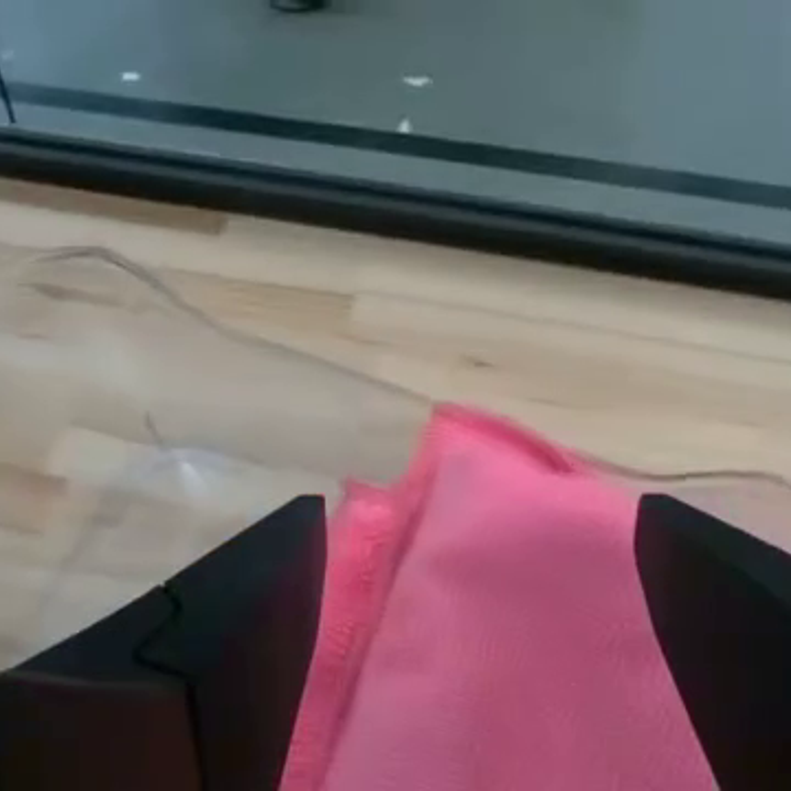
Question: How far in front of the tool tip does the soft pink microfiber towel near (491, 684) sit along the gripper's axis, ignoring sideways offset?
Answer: About 0.9 inches

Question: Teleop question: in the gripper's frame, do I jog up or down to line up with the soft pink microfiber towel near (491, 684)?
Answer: Down

